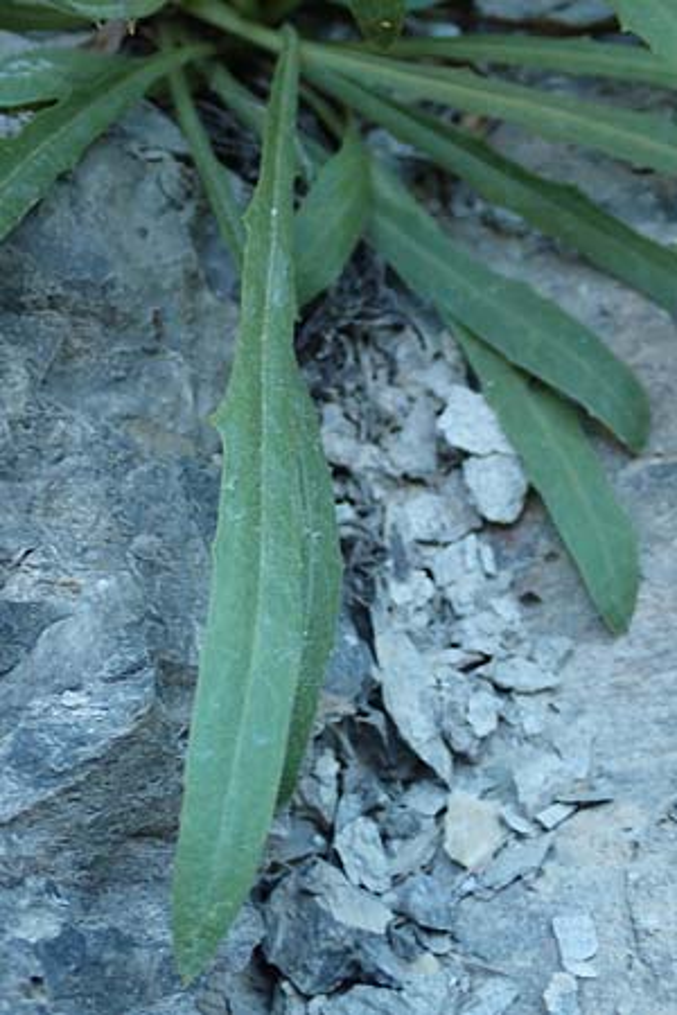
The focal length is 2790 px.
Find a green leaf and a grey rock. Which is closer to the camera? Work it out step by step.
Green leaf: at (256, 576), depth ≈ 31.5 cm
Grey rock: at (414, 700), depth ≈ 35.0 cm
Depths: 31.5 < 35.0
Closer: green leaf
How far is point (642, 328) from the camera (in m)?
0.381
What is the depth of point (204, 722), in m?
0.304
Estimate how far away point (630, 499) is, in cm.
36.7
